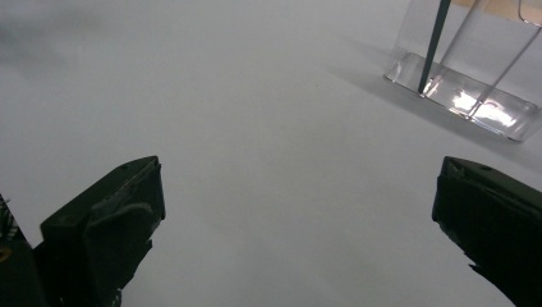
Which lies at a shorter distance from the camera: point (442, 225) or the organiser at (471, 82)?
Point (442, 225) is the nearer one.
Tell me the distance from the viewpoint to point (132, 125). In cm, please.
Maybe 25.1 cm.
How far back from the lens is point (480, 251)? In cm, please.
7.3 cm.
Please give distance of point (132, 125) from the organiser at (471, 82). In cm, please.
The distance is about 29.4 cm.
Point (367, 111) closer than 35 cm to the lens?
yes
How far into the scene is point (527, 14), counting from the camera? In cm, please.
About 18.1 cm from the camera.
